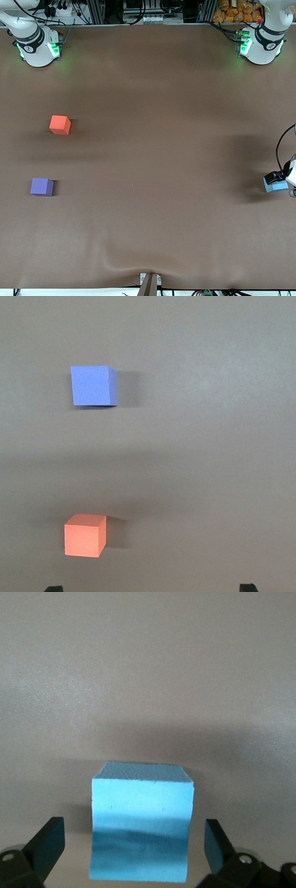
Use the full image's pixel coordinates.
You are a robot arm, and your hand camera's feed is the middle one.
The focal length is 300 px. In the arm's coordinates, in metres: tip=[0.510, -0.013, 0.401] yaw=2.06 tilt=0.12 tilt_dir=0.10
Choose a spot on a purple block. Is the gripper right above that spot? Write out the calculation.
Purple block: pixel (92, 385)
Spot straight below the gripper: (173, 465)
Gap right in the image ≈ -0.123 m
Gap up in the image ≈ 0.140 m
Image right, in the arm's axes = (cos(yaw), sin(yaw)) = (cos(2.06), sin(2.06)) = (-0.470, 0.883)
Image up, in the arm's axes = (-sin(yaw), cos(yaw)) = (-0.883, -0.470)
Move = gap right * image right + gap up * image up = -0.123 * (-0.470, 0.883) + 0.140 * (-0.883, -0.470) = (-0.066, -0.174) m
New position = tip + move = (0.510, -0.013) + (-0.066, -0.174) = (0.444, -0.187) m
Length of the move = sqrt((-0.066)^2 + (-0.174)^2) = 0.186 m
Lined up (within 0.02 m)? 0.186 >= 0.02, so no
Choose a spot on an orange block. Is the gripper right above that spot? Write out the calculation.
Orange block: pixel (84, 534)
Spot straight below the gripper: (173, 465)
Gap right in the image ≈ -0.158 m
Gap up in the image ≈ -0.114 m
Image right, in the arm's axes = (cos(yaw), sin(yaw)) = (cos(2.06), sin(2.06)) = (-0.470, 0.883)
Image up, in the arm's axes = (-sin(yaw), cos(yaw)) = (-0.883, -0.470)
Move = gap right * image right + gap up * image up = -0.158 * (-0.470, 0.883) + (-0.114) * (-0.883, -0.470) = (0.175, -0.086) m
New position = tip + move = (0.510, -0.013) + (0.175, -0.086) = (0.685, -0.099) m
Length of the move = sqrt(0.175^2 + (-0.086)^2) = 0.195 m
Lined up (within 0.02 m)? 0.195 >= 0.02, so no
